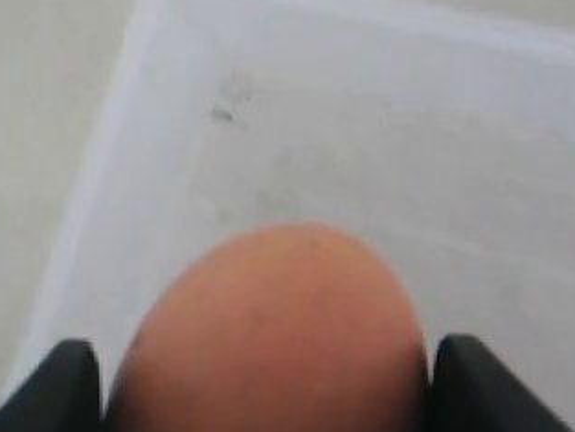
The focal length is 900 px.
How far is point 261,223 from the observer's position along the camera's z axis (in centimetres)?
29.3

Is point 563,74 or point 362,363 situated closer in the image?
point 362,363

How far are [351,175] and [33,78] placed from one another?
0.122m

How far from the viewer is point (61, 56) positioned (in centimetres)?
32.2

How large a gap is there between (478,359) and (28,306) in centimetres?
22.3

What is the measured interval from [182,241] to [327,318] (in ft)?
0.629

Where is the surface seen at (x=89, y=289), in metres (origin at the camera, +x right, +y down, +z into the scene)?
(-0.066, 0.024, 0.300)

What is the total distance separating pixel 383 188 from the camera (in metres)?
0.288

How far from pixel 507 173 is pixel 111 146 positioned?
133mm

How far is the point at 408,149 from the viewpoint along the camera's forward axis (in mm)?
290

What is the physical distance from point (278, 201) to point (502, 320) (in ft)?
0.258

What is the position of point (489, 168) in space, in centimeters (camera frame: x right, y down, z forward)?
(6.3, -1.5, 28.3)

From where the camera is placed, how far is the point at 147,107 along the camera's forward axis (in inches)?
12.22

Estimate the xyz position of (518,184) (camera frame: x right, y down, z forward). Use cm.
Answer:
(7.1, -1.0, 28.1)

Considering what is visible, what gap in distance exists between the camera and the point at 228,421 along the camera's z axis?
0.104 metres

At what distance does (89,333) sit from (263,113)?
0.092 meters

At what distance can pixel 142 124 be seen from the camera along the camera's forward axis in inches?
12.18

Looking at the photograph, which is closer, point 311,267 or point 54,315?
point 311,267

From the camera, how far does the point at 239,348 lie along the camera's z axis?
10.7 centimetres

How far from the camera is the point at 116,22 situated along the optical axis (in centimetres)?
32.1
